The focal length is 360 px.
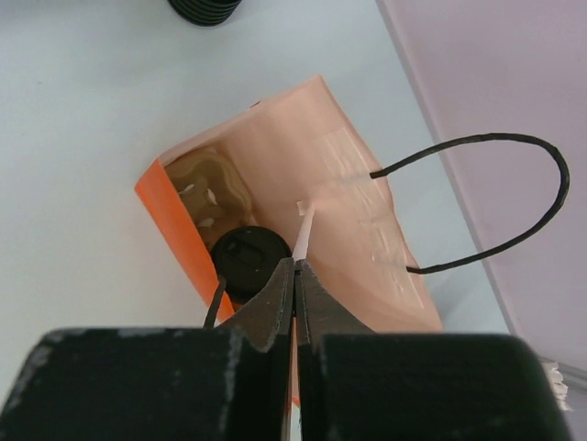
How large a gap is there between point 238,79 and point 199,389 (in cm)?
48.1

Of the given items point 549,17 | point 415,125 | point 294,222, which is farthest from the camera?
point 415,125

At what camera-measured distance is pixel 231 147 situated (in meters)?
0.39

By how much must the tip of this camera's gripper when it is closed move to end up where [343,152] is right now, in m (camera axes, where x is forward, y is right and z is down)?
(0.101, 0.033, -0.066)

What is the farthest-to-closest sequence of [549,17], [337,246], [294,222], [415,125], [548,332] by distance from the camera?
[548,332], [415,125], [549,17], [294,222], [337,246]

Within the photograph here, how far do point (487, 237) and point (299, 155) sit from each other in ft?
1.80

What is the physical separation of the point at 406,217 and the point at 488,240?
218mm

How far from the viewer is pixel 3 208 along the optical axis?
35.7 cm

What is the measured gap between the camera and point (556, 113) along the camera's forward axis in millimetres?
485

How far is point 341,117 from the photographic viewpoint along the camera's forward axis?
23.1 centimetres

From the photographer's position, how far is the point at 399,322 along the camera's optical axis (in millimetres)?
297

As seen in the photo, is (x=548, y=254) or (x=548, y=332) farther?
(x=548, y=332)

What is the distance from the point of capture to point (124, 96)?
40.3cm

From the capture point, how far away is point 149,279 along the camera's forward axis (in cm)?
42.0

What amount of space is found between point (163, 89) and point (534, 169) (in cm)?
54.6

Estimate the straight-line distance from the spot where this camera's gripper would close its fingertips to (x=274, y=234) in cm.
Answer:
23.5

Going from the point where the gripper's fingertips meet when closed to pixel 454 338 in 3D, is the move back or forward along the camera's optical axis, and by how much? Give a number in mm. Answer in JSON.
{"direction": "back", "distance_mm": 116}

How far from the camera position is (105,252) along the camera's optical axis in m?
0.40

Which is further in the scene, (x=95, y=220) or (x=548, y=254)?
(x=548, y=254)

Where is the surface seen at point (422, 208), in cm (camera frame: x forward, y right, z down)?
(61.5, 21.4, -2.6)

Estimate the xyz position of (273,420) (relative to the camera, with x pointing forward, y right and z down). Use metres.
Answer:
(0.065, -0.004, 0.036)

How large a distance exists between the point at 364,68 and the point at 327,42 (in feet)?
0.23

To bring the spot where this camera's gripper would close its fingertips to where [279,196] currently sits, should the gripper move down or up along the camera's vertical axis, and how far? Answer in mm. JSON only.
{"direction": "up", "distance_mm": 45}

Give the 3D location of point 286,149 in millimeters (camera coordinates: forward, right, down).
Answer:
(305, -9, -63)

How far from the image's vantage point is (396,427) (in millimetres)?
29

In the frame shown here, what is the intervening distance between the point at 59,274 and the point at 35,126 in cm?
15.6

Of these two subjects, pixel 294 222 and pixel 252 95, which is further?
pixel 252 95
